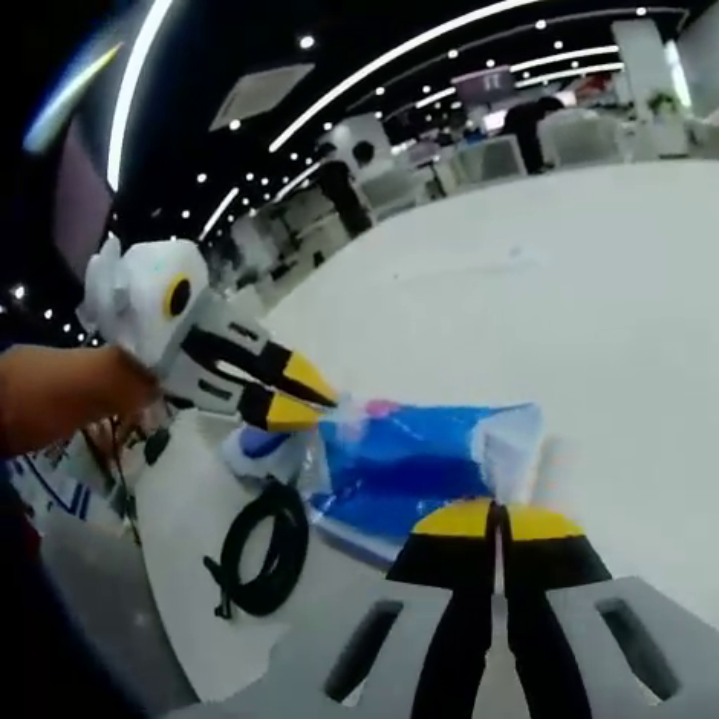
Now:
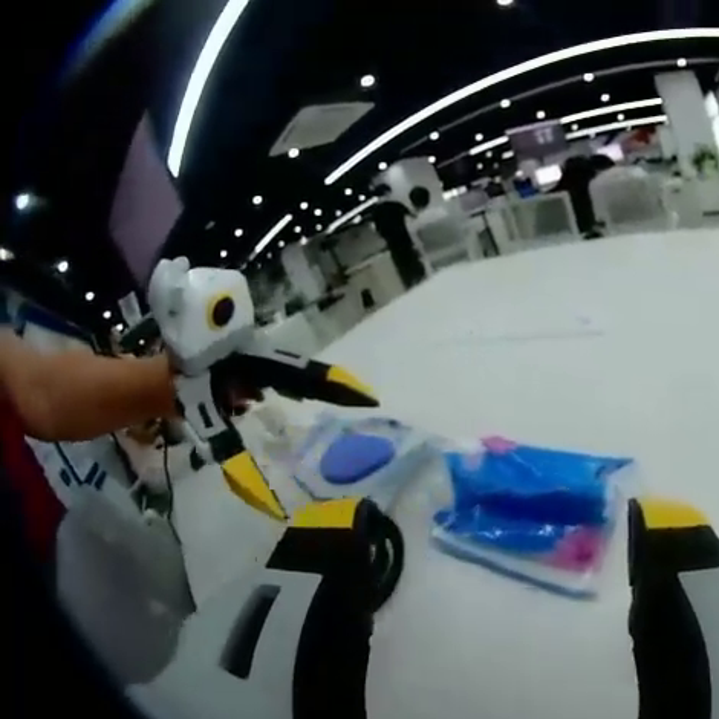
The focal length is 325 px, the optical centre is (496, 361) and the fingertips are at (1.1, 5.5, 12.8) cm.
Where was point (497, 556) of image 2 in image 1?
[377, 543]
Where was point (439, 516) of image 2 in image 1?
[317, 499]
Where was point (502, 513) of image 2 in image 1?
[384, 490]
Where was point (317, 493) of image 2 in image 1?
[238, 470]
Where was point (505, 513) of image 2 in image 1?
[387, 490]
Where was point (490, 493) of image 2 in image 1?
[366, 467]
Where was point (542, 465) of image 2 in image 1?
[424, 428]
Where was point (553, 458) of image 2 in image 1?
[435, 417]
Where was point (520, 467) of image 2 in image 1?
[401, 433]
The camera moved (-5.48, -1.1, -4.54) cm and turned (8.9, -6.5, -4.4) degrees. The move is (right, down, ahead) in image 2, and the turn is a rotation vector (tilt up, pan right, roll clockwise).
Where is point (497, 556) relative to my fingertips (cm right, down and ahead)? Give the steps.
In image 1: (377, 543)
Lens distortion: too large to triangulate
Depth ≈ 18.5 cm
Right of the camera ≈ 0.1 cm
Down from the camera ≈ 12.8 cm
Offset = (right, down, depth) - fingertips = (0.1, 12.8, 18.5) - (1.1, 5.5, 12.8) = (-1.0, 7.3, 5.7) cm
Between the fingers? no
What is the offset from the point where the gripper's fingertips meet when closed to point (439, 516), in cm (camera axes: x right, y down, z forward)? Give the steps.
In image 1: (317, 499)
Lens distortion: too large to triangulate
Depth ≈ 21.5 cm
Right of the camera ≈ -4.1 cm
Down from the camera ≈ 11.3 cm
Offset = (right, down, depth) - fingertips = (-4.1, 11.3, 21.5) - (1.1, 5.5, 12.8) = (-5.2, 5.8, 8.7) cm
Between the fingers? no
